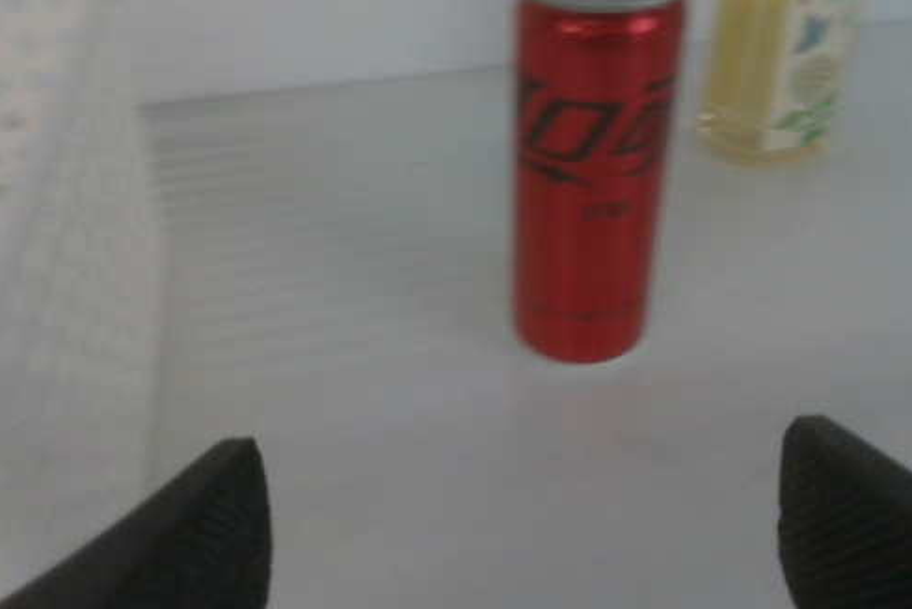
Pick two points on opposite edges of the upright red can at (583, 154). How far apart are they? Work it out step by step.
Physical size ~ 5.0 cm
Edge pixels: (516, 150), (664, 160)
Size in pixels = sqrt((664 - 516)**2 + (160 - 150)**2) = 148 px
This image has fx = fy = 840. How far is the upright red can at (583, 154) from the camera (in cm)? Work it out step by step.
Depth = focal length * physical size / size in pixels = 840 * 5.0 / 148 = 28.4 cm
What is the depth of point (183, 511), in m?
0.093
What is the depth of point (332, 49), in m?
0.545
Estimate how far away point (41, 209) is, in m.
0.212
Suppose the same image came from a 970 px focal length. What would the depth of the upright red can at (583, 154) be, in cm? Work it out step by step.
Depth = focal length * physical size / size in pixels = 970 * 5.0 / 148 = 32.8 cm
